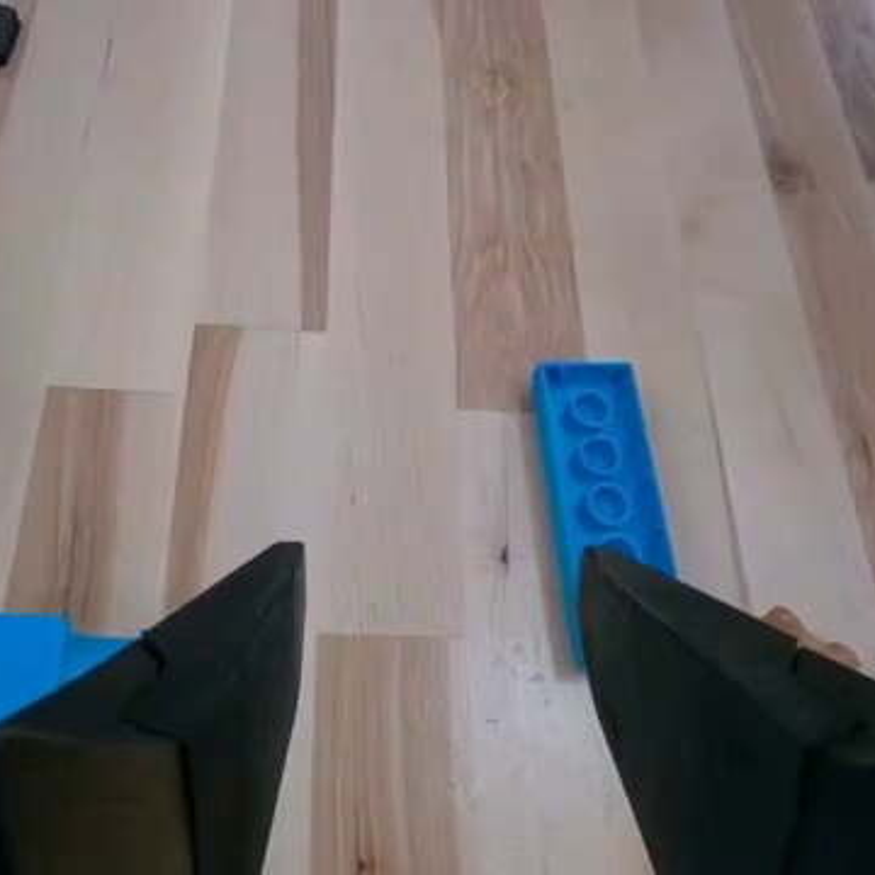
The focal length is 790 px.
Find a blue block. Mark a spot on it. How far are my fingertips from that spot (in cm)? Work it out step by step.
Where the fingertips would meet: at (446, 574), depth ≈ 10.9 cm
Blue block: at (599, 463), depth ≈ 24.8 cm
Forward = object depth - fingertip depth = 24.8 - 10.9 = 13.9 cm
Right of the fingertips ≈ 6.2 cm
Down from the fingertips ≈ -1.1 cm
Distance = √(forward² + right² + down²) = √(13.9² + 6.2² + (-1.1)²) = 15.3 cm
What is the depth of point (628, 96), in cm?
33.0
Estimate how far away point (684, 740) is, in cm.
7.7
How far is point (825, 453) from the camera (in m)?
0.269
